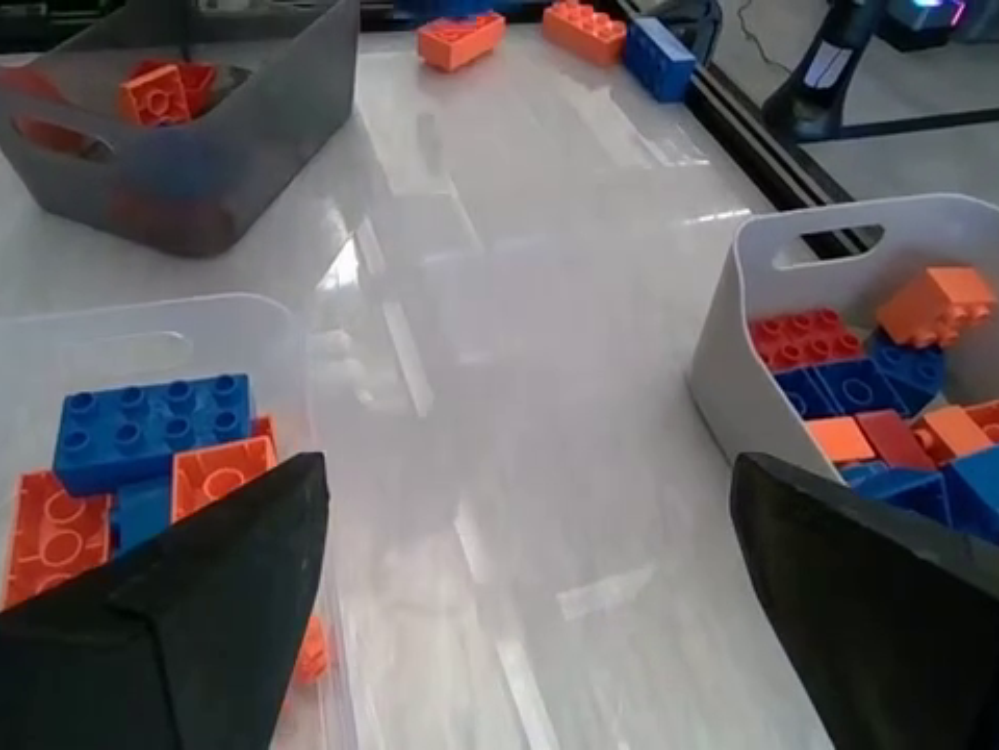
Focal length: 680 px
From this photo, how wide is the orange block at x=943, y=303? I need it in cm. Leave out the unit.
3.0
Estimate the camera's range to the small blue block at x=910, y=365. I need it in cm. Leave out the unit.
30.9
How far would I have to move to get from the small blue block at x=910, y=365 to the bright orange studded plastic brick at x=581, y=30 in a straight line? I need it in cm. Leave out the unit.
34.9
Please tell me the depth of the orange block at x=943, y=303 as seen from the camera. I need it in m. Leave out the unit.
0.291
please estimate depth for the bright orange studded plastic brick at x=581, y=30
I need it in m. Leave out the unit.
0.513
